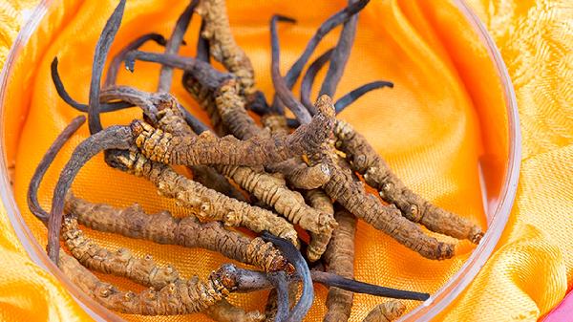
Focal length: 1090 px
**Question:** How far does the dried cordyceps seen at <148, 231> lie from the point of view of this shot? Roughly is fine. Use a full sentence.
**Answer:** The dried cordyceps seen at <148, 231> are at a depth of 186 mm.

